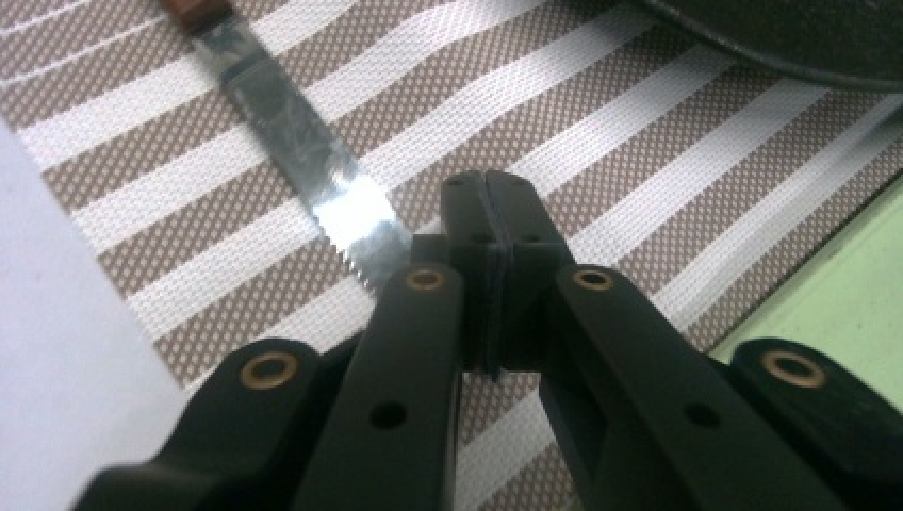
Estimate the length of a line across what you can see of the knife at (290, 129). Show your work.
True size ≈ 1.5 cm
Edges: (265, 150), (315, 110)
Apparent size = √((315 − 265)² + (150 − 110)²) = 64 px
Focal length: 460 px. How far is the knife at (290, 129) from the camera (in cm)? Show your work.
Distance from the camera = focal length × true size / apparent size = 460 × 1.5 / 64 = 10.8 cm
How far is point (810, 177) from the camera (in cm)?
12.6
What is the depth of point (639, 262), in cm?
11.3
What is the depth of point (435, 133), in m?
0.115
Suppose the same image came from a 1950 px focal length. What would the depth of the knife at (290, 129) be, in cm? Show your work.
Distance from the camera = focal length × true size / apparent size = 1950 × 1.5 / 64 = 45.7 cm
